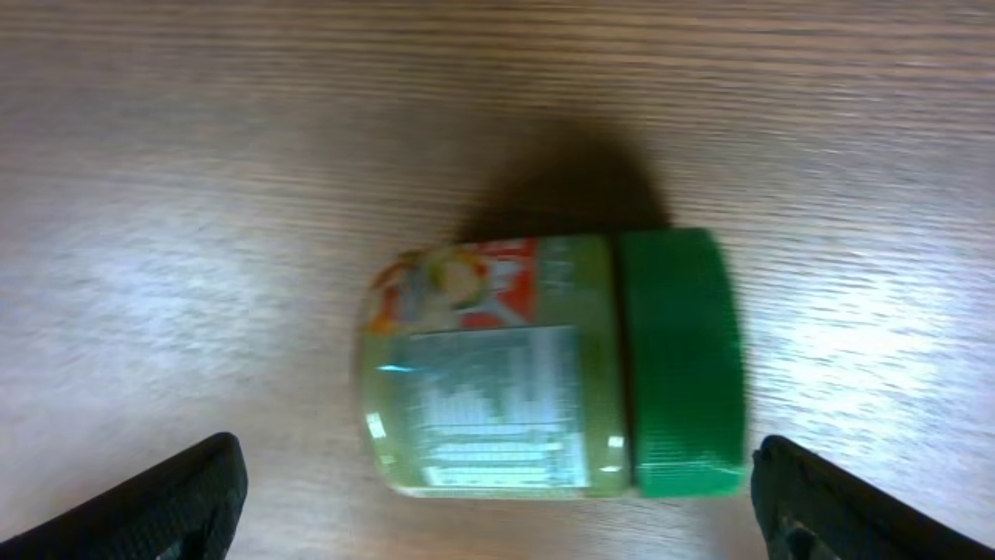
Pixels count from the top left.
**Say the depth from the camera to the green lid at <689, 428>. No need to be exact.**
The green lid at <689, 428> sits about 10 cm away.

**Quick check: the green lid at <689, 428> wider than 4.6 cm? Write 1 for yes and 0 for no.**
0

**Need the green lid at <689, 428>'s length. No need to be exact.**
Maybe 6 cm.

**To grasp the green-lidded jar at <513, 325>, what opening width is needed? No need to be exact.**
8 cm or so.

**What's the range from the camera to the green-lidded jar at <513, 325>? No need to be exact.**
Roughly 11 cm.

